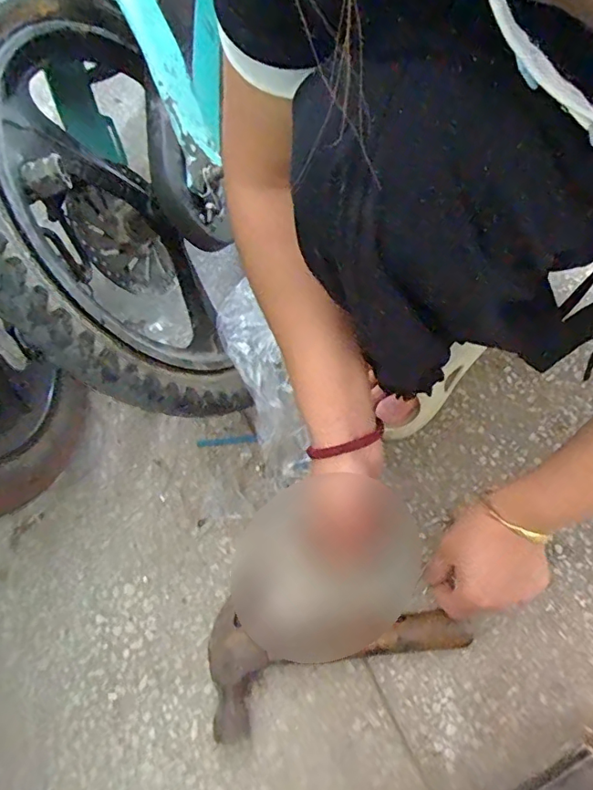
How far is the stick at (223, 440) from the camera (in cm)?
53.9
